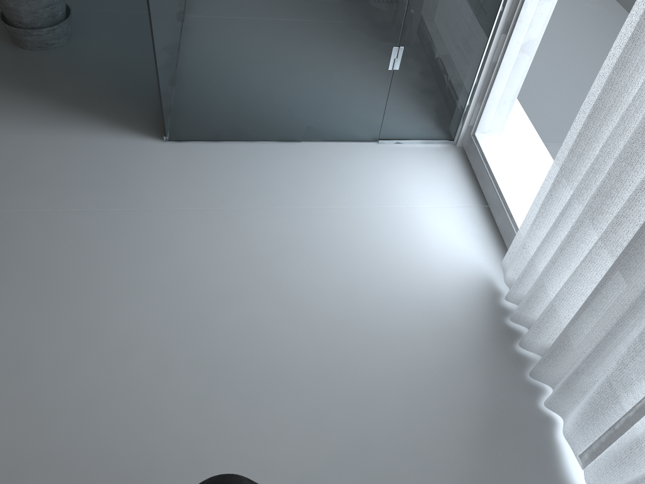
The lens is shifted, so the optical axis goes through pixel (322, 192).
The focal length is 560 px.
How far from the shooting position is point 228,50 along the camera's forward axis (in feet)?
6.23

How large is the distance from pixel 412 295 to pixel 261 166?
75 cm

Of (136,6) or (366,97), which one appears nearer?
(366,97)

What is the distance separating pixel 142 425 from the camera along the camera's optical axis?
1.40m

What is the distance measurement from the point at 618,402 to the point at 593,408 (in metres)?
0.08

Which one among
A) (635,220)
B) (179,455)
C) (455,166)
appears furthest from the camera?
(455,166)

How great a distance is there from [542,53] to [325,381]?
1.22 m

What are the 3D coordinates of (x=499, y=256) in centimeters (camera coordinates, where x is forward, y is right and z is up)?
(191, 61, -22)

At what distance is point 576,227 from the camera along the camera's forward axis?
1.36 metres

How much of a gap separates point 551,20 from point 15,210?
1837 mm

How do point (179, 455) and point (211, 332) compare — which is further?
point (211, 332)

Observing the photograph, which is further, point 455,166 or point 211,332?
point 455,166

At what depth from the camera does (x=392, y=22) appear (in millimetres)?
1895

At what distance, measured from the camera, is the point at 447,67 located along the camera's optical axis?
2.05m

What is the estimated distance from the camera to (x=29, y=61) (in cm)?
244

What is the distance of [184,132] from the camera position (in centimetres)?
213

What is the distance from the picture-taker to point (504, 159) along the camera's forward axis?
2061mm

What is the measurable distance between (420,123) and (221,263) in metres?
0.98

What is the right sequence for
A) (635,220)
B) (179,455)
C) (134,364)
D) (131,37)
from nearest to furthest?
(635,220), (179,455), (134,364), (131,37)

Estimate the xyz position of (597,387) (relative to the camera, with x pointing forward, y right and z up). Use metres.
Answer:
(1.29, 0.64, -0.45)

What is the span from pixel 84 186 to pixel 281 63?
814mm

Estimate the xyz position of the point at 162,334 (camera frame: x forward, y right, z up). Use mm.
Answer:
(1576, -452, -404)

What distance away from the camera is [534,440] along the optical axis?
1.47 m
